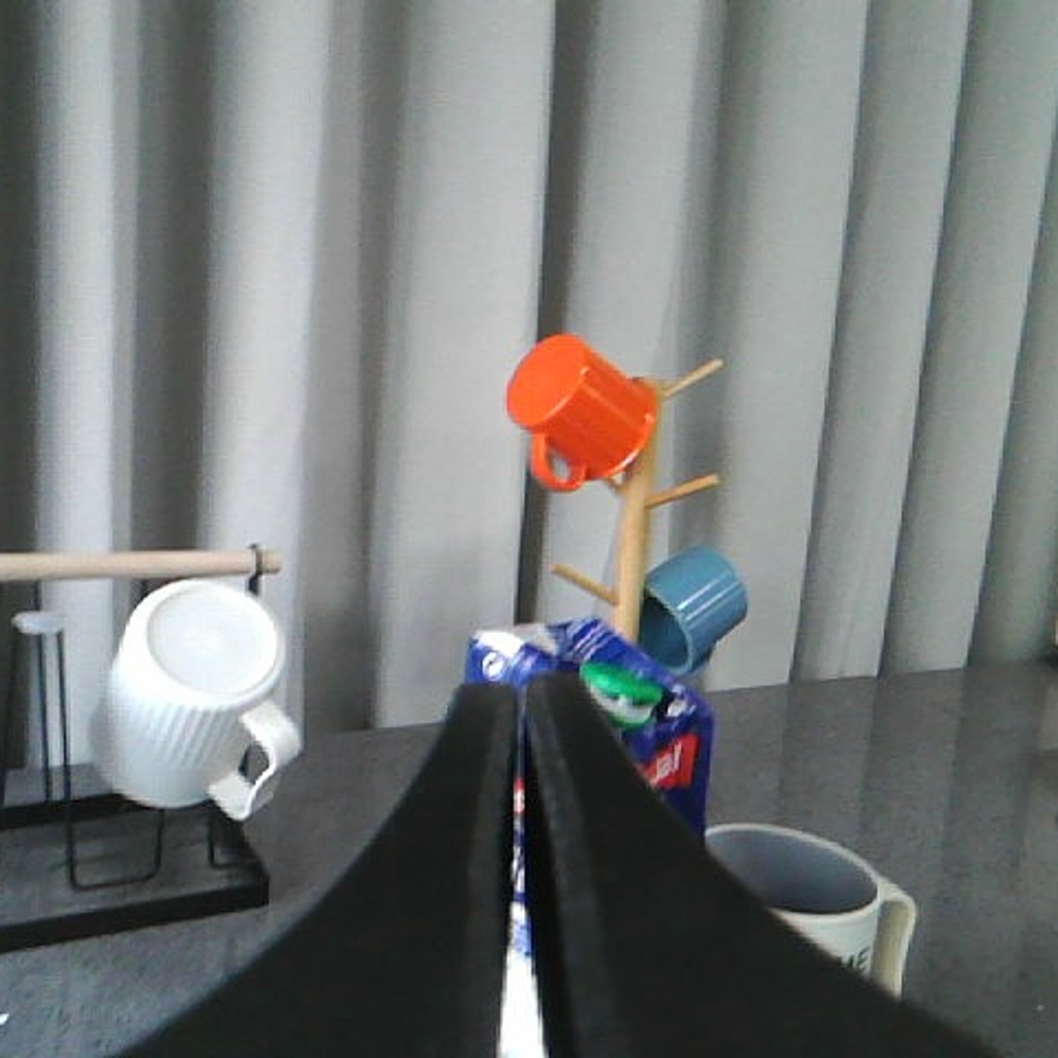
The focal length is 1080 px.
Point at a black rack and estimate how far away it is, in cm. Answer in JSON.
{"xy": [49, 860], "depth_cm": 57.5}
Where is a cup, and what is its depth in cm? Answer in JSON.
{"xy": [197, 666], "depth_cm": 50.0}
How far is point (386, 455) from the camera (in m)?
0.797
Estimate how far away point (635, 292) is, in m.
0.845
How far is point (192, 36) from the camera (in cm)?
68.2
